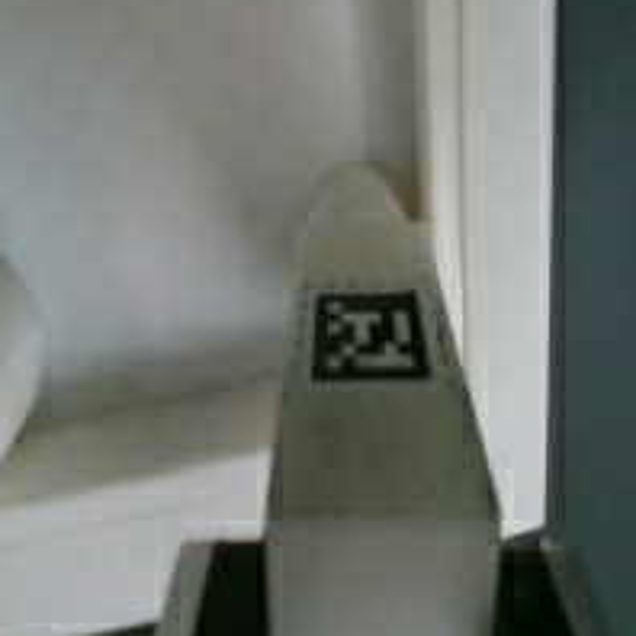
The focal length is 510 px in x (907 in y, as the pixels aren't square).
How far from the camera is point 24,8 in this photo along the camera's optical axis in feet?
0.457

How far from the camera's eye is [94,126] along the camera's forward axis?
0.146m

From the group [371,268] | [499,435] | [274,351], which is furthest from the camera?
[274,351]

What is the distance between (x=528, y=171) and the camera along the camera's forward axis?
4.69 inches

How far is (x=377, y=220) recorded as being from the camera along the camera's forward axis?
11.5cm

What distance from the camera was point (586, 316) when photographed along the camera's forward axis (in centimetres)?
15.8

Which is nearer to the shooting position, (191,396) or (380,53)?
(380,53)

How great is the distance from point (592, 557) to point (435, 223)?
10.8 centimetres

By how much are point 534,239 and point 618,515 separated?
0.089 meters

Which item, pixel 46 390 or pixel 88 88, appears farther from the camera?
pixel 46 390

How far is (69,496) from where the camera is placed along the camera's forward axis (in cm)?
14.5

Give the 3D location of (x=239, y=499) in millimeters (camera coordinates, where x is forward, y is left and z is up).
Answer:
(143, 22, -29)

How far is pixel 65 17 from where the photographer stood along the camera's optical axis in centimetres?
14.0

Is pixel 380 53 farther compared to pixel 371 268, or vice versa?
pixel 380 53

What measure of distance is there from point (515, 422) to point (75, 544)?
12.4 centimetres

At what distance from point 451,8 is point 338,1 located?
0.036 meters

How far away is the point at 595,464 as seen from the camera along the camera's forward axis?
170mm

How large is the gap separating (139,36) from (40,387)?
0.236 ft

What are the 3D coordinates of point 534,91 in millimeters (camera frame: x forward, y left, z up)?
(115, -50, 29)

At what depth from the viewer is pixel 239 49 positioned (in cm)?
14.0

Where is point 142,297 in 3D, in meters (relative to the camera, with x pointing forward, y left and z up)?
(0.157, 0.053, 0.004)

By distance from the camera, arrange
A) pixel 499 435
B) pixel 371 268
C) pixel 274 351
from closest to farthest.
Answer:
pixel 371 268 → pixel 499 435 → pixel 274 351

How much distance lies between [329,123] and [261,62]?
2.1 centimetres
